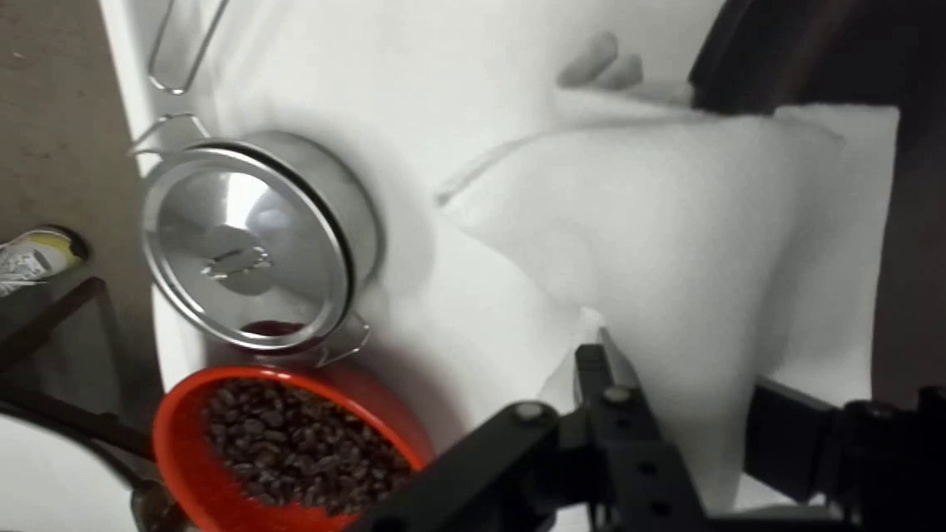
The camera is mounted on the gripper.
Would the pot at (260, 227) have to move rightward in the picture to reach its centre? yes
Turning the picture 90 degrees anticlockwise into portrait, which half would hold the pot at (260, 227), the top or bottom? bottom
